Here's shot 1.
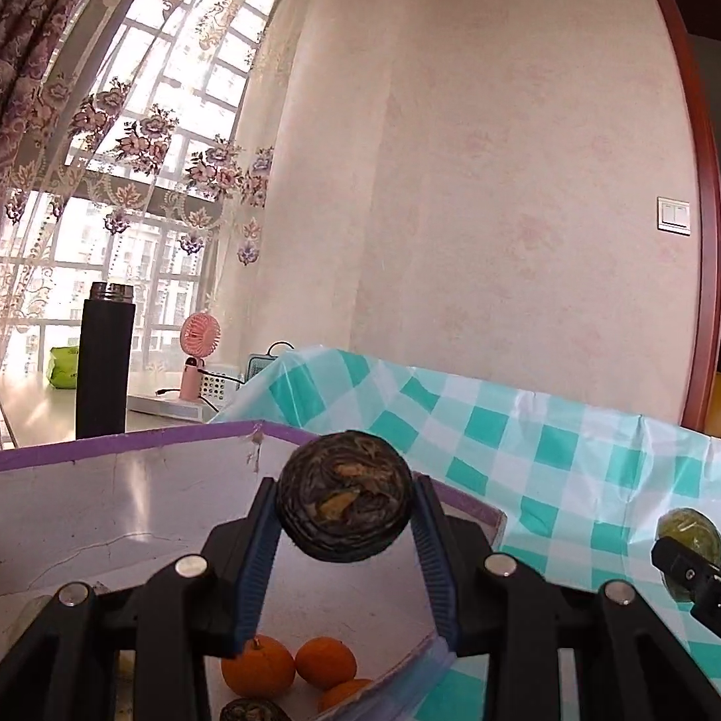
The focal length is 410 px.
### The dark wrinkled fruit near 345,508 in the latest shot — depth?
Roughly 10.8 cm.

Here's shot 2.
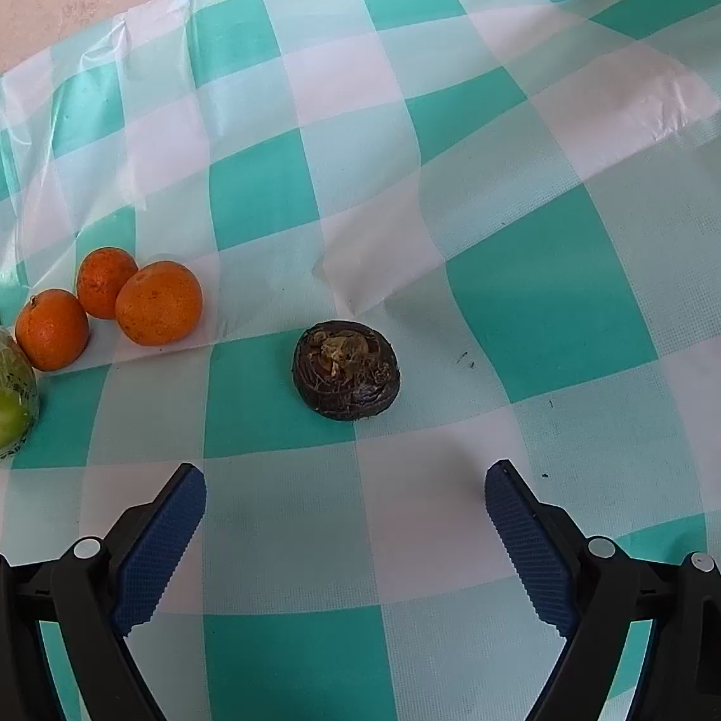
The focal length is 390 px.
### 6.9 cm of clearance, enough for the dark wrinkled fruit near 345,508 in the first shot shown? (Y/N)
Y.

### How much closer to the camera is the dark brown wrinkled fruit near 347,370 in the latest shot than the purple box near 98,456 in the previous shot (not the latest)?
13.8 cm.

